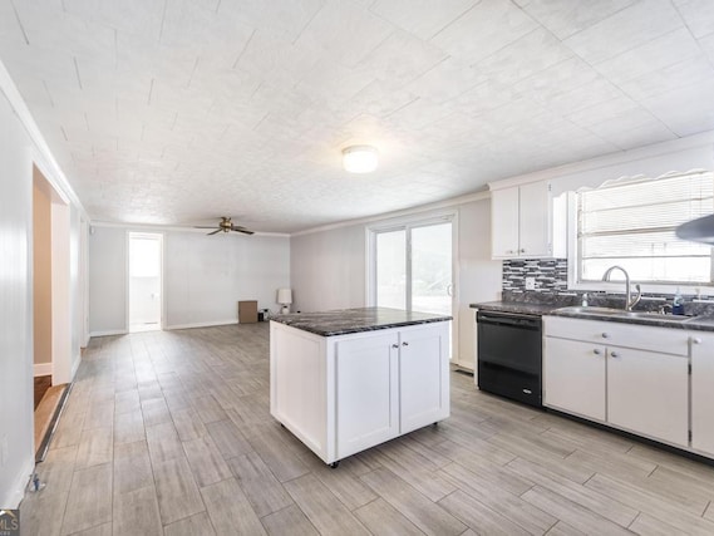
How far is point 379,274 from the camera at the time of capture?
20.3ft

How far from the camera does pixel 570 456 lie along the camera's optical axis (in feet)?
8.01

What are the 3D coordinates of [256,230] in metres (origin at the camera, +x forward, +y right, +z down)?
(7.91, -2.39, -0.89)

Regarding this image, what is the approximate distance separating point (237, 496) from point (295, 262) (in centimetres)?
681

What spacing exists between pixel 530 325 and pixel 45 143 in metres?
4.33

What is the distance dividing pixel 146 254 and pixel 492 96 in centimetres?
852

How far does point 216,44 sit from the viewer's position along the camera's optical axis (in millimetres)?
1498

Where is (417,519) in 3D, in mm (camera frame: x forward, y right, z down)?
(1808, 314, 1329)

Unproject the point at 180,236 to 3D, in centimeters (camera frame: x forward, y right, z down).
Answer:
(719, -386, -68)

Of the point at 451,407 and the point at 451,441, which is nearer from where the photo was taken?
the point at 451,441

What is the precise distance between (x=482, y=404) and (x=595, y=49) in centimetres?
290

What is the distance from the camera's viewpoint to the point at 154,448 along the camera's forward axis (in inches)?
94.6

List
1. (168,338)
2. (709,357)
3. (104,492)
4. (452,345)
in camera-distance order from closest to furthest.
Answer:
(104,492) → (709,357) → (452,345) → (168,338)

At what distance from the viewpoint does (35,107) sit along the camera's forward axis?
197 cm

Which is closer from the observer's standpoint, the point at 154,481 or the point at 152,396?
the point at 154,481

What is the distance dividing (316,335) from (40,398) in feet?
10.4

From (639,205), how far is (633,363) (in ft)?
4.82

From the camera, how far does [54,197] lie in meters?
3.39

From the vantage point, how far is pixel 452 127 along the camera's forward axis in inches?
94.2

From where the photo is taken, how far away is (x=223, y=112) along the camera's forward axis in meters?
2.10

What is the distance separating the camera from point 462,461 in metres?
2.35

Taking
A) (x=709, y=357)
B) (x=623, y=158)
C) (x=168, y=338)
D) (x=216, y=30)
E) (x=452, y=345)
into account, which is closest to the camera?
(x=216, y=30)

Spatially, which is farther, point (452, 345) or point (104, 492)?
point (452, 345)
